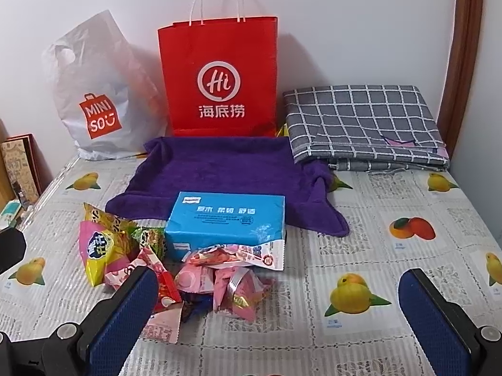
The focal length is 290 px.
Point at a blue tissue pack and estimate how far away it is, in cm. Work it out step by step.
Pixel: (202, 220)
Edge pixels: (165, 226), (284, 233)
Size in the image = √((284 − 165)² + (233 − 226)²) = 119 px
Actual size ≈ 15.5 cm
Depth = focal length × actual size / size in the image = 290 × 15.5 / 119 = 37.8 cm
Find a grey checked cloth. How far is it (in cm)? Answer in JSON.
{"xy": [356, 127], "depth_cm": 60.2}
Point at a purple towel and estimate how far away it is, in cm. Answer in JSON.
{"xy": [178, 164], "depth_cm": 57.8}
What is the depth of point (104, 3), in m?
0.52
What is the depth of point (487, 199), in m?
0.59
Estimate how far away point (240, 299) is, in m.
0.29
